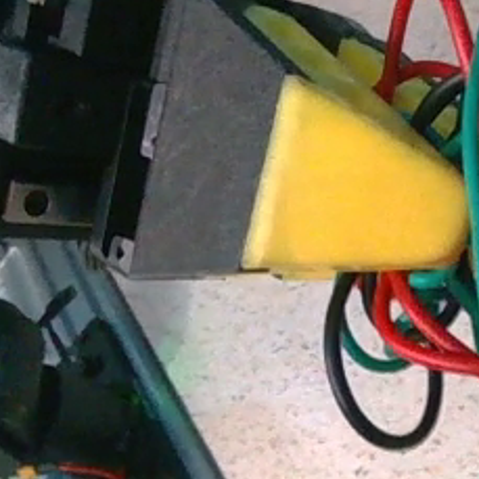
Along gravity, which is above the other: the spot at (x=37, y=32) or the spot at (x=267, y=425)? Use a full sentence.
The one that's higher is the spot at (x=37, y=32).

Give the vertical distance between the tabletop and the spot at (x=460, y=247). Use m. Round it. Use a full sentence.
Measured up from the tabletop, the spot at (x=460, y=247) is at 0.22 m.

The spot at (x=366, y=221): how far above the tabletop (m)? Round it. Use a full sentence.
Measured up from the tabletop, the spot at (x=366, y=221) is at 0.23 m.

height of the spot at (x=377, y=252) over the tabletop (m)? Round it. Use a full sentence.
Relative to the tabletop, the height of the spot at (x=377, y=252) is 0.23 m.

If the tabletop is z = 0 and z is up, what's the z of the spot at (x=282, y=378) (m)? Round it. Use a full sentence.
Relative to the tabletop, the height of the spot at (x=282, y=378) is 0.00 m.

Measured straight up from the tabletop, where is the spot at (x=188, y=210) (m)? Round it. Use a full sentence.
Relative to the tabletop, the height of the spot at (x=188, y=210) is 0.24 m.

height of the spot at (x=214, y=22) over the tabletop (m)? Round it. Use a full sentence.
The spot at (x=214, y=22) is 0.26 m above the tabletop.

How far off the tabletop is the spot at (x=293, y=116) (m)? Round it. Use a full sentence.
Measured up from the tabletop, the spot at (x=293, y=116) is at 0.25 m.

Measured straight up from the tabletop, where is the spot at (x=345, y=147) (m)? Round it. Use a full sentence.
Relative to the tabletop, the height of the spot at (x=345, y=147) is 0.24 m.

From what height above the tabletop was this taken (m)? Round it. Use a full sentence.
The lens's height over the tabletop is 0.33 m.

